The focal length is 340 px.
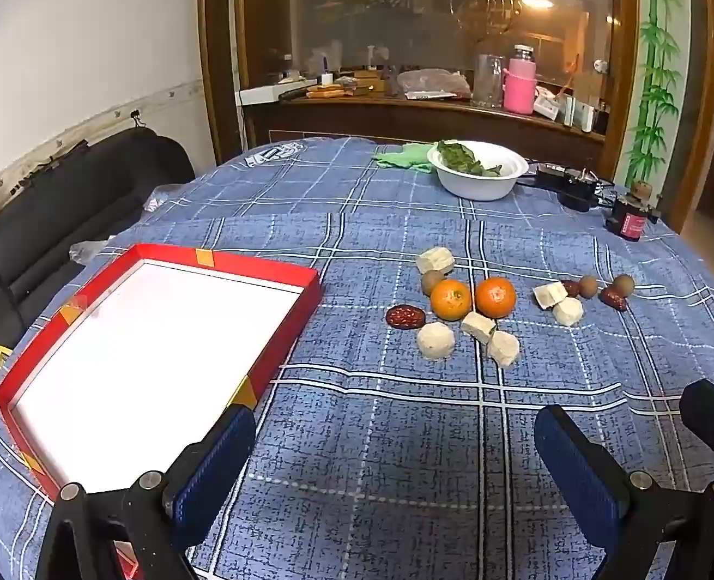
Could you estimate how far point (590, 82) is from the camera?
0.637 meters

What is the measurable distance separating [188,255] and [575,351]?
38.3 centimetres

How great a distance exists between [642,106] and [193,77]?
5.990 feet

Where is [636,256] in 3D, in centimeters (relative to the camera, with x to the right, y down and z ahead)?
(36.8, -5.3, 33.1)

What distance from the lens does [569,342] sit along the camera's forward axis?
236mm

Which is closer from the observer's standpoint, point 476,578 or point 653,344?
point 476,578

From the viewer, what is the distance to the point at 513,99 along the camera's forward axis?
672mm

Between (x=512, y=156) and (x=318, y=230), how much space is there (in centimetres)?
32.7

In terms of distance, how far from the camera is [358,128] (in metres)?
0.905

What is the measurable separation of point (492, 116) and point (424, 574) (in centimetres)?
87.5

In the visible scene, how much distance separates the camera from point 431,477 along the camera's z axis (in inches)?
6.46

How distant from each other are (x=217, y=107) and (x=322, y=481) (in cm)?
152.1

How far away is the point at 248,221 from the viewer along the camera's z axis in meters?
0.395

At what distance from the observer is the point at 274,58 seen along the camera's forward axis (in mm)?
1085

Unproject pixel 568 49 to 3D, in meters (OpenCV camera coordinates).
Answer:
(0.566, -0.699, 0.622)

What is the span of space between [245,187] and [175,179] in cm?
89.0

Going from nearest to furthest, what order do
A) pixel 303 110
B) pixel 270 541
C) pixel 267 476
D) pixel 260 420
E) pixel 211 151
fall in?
1. pixel 270 541
2. pixel 267 476
3. pixel 260 420
4. pixel 303 110
5. pixel 211 151

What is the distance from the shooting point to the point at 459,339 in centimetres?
24.7

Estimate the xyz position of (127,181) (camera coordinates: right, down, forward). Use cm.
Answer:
(-87.5, -41.9, 100.6)

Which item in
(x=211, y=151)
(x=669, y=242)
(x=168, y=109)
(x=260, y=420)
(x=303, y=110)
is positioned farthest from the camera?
(x=211, y=151)

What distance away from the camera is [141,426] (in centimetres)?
18.9

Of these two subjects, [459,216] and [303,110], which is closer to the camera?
[459,216]

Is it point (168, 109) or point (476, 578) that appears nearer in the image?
point (476, 578)
